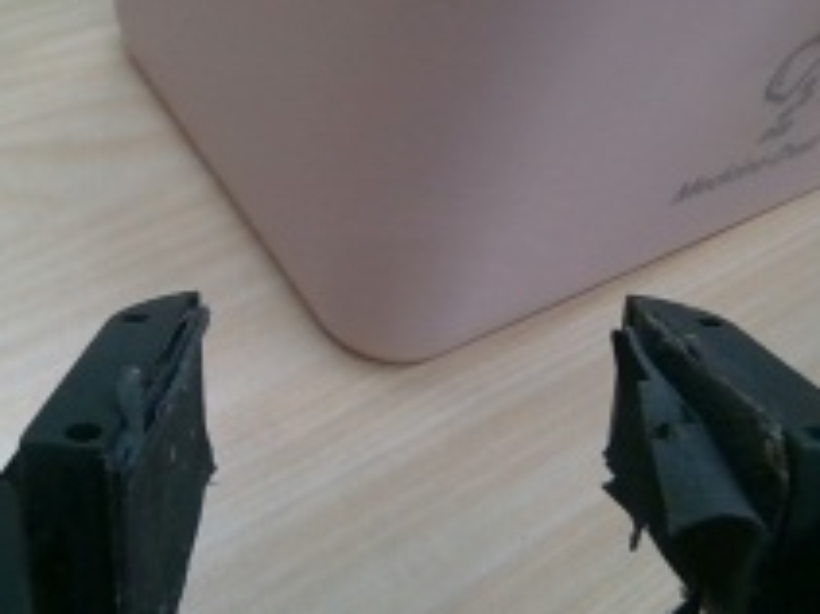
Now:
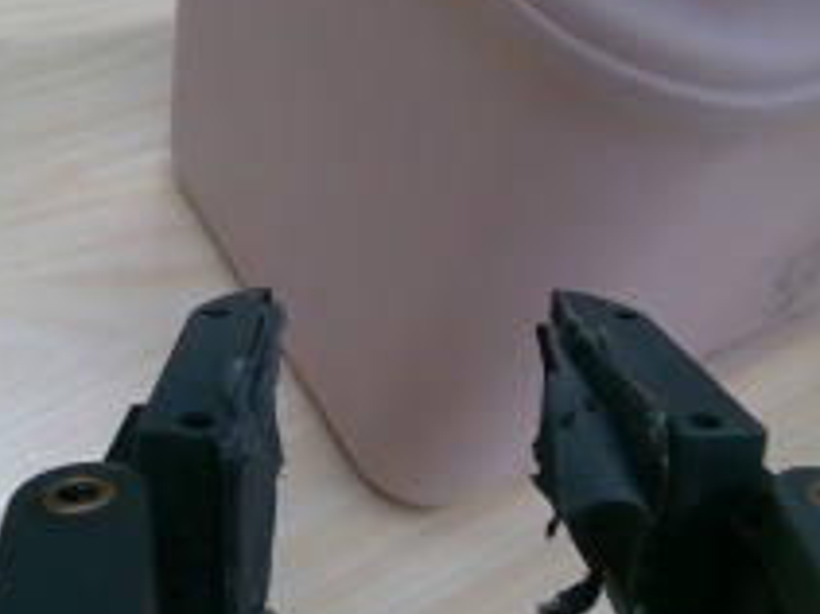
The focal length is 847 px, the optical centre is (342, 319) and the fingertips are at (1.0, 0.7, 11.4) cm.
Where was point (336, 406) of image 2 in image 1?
[298, 267]
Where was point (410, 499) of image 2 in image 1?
[381, 355]
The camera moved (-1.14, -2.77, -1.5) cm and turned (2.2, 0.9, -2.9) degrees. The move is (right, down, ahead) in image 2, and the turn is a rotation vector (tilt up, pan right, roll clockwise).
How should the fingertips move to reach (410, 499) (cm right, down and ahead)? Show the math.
Match in image 1: (381, 355)
Lens distortion: small
With the camera's turn undone = (381, 355) rotated by (-2.2, -0.9, 2.9) degrees = (365, 389)
Parallax in y = 389 − 499 = -110 px
Pixels from centre = 389 − 319 = 70 px
Depth = (focal length × move down − pixels from centre × move ahead) ÷ parallax = (847 × (-2.77) − 70 × (-1.5)) ÷ (-110) = (-2346.19 − (-105)) ÷ (-110) = -2241.19 ÷ (-110) = 20.4 cm
Right of the camera = (x − centre x) × depth ÷ focal length = (410 − 342) × 20.4 ÷ 847 = 1.6 cm
Down from the camera = (y − centre y) × depth ÷ focal length = (499 − 319) × 20.4 ÷ 847 = 4.3 cm
Offset = (right, down, depth) − fingertips = (1.6, 4.3, 20.4) − (1.0, 0.7, 11.4) = (0.6, 3.6, 9.0) cm
Between the fingers? no
